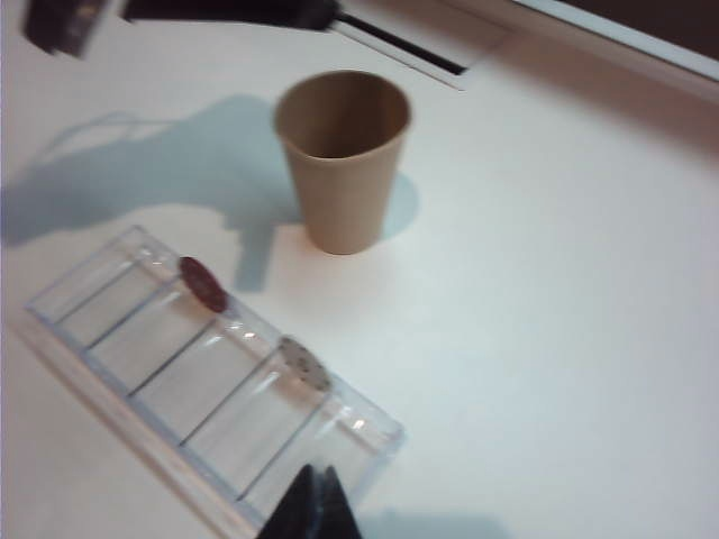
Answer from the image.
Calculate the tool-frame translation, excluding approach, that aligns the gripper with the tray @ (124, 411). 0.123 m left / 0.127 m down
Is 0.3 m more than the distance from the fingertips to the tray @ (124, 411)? Yes
